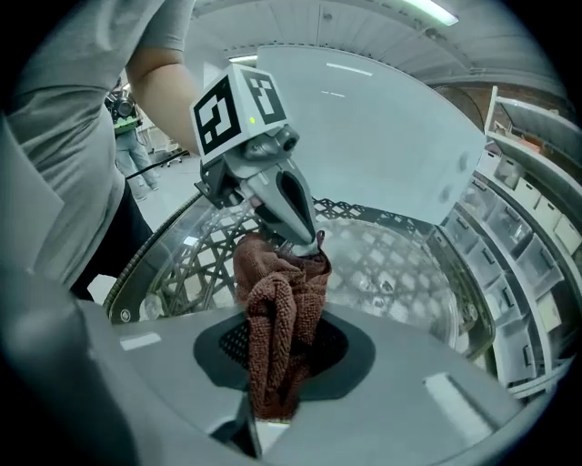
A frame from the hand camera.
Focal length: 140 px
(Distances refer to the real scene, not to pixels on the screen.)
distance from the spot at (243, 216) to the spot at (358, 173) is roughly 21.6cm
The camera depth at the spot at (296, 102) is 15.4cm.
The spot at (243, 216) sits 23.7cm from the camera.
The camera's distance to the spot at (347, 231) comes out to 23.1cm.
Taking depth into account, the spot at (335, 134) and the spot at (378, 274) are 21.9cm apart.
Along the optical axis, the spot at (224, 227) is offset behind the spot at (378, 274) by 3.8cm.
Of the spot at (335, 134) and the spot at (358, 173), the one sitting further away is the spot at (358, 173).
